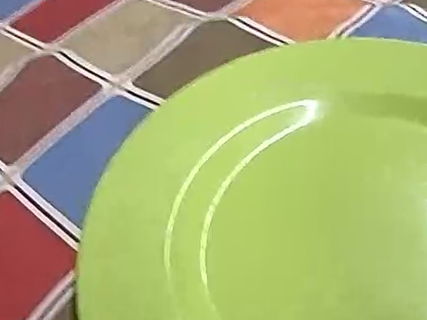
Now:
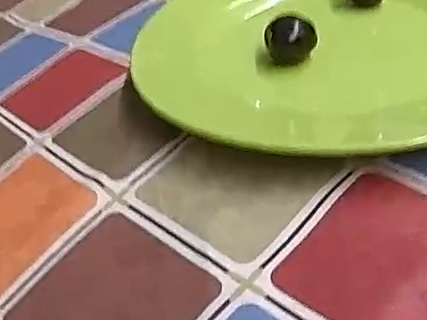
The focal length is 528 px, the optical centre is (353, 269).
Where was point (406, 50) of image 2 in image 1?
out of view
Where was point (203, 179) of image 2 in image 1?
out of view
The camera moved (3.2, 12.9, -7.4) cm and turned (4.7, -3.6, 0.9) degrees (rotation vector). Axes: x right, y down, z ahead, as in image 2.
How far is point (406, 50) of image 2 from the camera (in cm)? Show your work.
Same point in image 1: out of view, so can't triangulate
Estimated depth ~ 26.7 cm
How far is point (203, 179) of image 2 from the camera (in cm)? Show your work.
Same point in image 1: out of view, so can't triangulate
Estimated depth ~ 21.1 cm
